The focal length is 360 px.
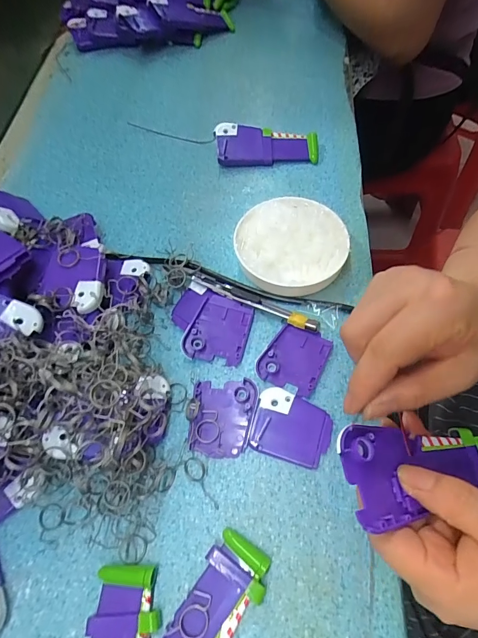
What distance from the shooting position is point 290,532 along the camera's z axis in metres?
0.254

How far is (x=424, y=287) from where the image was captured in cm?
17.5

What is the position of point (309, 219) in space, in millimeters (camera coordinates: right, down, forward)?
(71, -97, 351)

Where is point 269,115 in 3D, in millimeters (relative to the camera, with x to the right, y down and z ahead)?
(42, -268, 475)

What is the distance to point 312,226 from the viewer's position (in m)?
0.348

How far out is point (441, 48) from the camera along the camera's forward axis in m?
0.553

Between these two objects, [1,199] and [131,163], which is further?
[131,163]

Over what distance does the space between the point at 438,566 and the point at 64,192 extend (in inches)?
18.60

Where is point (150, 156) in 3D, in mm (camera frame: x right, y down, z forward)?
(-104, -195, 446)

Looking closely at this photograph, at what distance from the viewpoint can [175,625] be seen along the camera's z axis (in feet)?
0.763

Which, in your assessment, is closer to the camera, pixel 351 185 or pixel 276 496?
pixel 276 496

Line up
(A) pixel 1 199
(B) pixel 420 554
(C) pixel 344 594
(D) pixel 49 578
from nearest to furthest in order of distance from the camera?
(B) pixel 420 554 → (C) pixel 344 594 → (D) pixel 49 578 → (A) pixel 1 199

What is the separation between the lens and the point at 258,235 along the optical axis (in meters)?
0.347

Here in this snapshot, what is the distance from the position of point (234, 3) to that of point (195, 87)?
223 mm

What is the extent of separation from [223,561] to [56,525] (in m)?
0.126

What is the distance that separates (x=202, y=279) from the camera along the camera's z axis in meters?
0.346

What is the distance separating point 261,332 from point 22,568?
24.4cm

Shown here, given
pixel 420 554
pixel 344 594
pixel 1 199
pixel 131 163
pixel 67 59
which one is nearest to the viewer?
pixel 420 554

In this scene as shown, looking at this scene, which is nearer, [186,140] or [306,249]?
[306,249]

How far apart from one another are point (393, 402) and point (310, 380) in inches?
4.78

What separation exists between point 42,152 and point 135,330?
28.5 cm

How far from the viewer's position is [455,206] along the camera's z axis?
1191 mm

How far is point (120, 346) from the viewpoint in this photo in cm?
29.5
